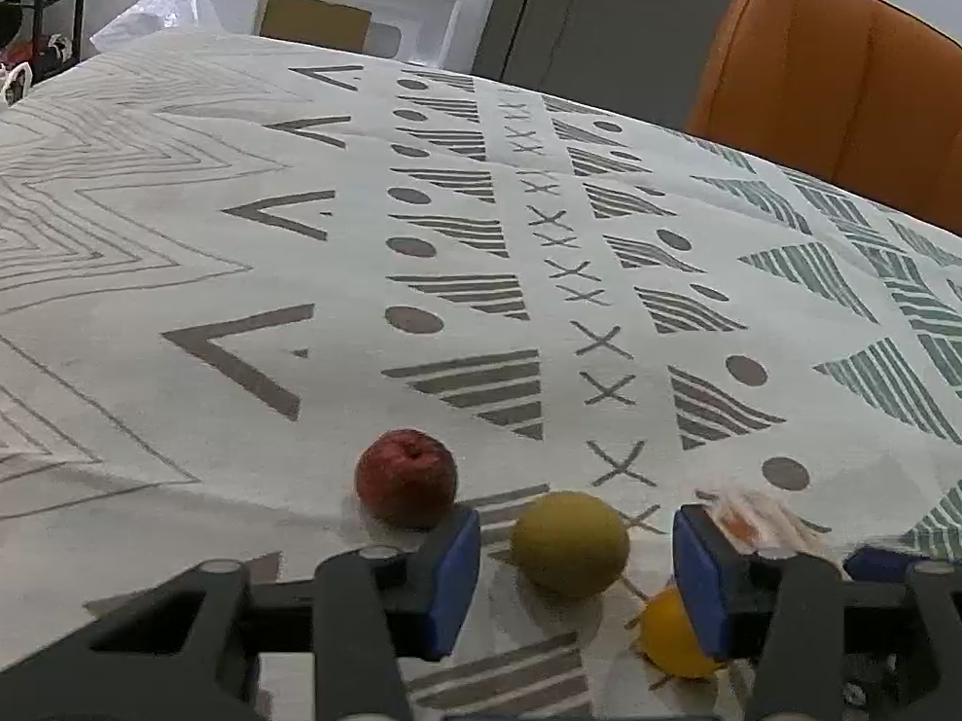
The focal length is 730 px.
In image pixels, stepping by dx = x of the small dark red fruit at 406,475 minus x of the yellow-green fruit at 568,536 moves you which way, left or right?
=> left
Starting at the small dark red fruit at 406,475 and applying the offset to the yellow-green fruit at 568,536 twice, on which side of the yellow-green fruit at 568,536 do you land, left or right?
=> right
